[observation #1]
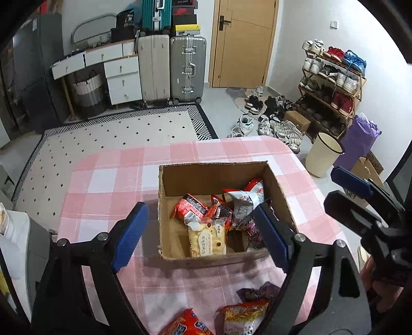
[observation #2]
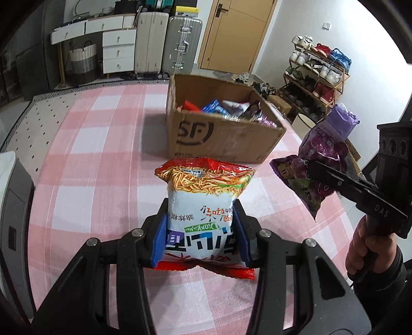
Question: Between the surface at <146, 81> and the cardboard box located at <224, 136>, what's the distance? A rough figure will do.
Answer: 1958 mm.

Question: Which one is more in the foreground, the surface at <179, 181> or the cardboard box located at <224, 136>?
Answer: The surface at <179, 181>.

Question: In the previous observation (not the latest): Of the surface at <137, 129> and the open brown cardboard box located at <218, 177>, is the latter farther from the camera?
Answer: No.

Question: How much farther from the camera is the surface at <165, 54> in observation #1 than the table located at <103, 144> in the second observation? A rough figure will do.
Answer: 1174 mm.

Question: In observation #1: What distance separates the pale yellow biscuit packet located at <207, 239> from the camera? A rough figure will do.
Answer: 288 mm.

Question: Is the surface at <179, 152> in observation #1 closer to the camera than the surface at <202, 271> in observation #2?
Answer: No.

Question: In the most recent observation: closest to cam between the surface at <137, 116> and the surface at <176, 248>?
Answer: The surface at <176, 248>.

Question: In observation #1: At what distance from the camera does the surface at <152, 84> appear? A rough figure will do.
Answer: 1715 mm.

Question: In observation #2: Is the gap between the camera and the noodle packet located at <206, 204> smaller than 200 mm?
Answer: Yes.

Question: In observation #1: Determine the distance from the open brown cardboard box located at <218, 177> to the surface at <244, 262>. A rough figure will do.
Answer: 206 mm.

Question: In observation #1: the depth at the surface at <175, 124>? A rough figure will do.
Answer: 1693 mm.

